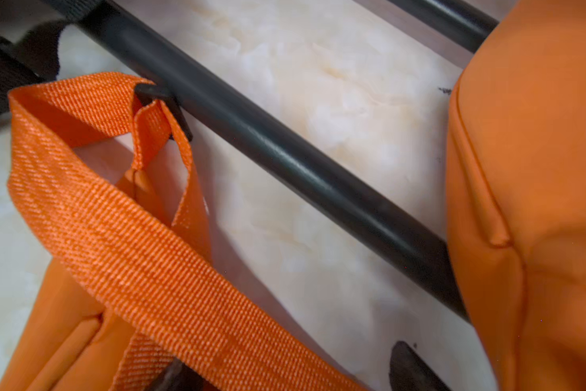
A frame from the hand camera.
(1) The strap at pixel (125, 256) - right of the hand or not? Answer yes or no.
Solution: No
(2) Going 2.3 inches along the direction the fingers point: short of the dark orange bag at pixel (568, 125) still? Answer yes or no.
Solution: No
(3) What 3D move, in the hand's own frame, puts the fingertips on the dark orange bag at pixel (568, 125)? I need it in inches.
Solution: It's 3.5 inches to the right, 2.8 inches up and 1.1 inches forward in the gripper's frame.
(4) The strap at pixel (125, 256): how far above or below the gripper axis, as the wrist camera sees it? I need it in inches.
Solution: The strap at pixel (125, 256) is 1.7 inches up.
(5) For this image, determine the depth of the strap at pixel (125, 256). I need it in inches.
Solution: Maybe 3.0 inches.
